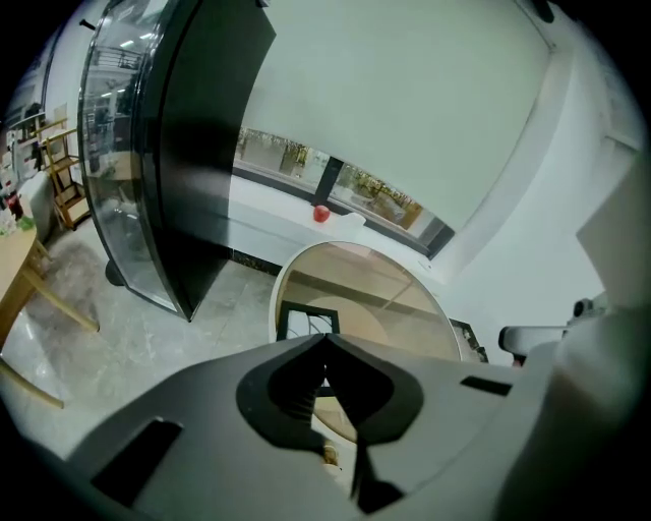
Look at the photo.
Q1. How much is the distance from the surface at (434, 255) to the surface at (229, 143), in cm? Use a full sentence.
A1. The distance separating the surface at (434, 255) and the surface at (229, 143) is roughly 130.5cm.

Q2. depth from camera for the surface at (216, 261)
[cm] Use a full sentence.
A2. The surface at (216, 261) lies at roughly 63.4cm from the camera.

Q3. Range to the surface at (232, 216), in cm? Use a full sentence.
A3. The surface at (232, 216) lies at roughly 61.3cm from the camera.

